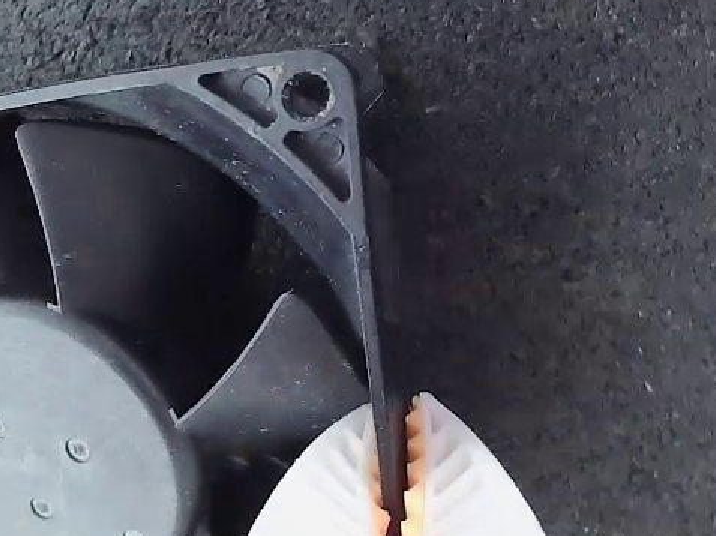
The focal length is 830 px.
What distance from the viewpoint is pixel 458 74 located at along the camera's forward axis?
11.0cm

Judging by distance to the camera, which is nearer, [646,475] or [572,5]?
[572,5]

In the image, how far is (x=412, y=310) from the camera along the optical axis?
121 millimetres

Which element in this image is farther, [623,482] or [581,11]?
[623,482]

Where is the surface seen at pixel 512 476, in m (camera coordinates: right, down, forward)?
(0.025, 0.033, 0.128)

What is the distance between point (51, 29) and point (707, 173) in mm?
101

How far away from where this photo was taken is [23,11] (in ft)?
0.377

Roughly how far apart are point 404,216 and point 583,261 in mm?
26

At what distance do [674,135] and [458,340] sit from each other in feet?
0.144

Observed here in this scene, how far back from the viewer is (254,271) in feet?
0.407

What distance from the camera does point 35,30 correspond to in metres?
0.116

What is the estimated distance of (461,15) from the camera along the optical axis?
0.353 ft

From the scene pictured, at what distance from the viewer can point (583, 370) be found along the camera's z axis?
0.121m

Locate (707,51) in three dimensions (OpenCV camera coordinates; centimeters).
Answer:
(4.9, -3.1, 10.4)

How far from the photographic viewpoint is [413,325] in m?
0.122

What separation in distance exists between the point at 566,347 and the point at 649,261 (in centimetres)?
1.8

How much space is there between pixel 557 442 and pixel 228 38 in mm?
79

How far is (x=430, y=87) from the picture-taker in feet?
0.365

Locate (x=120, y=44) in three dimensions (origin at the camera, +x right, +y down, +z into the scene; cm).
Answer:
(-3.6, -3.4, 11.5)
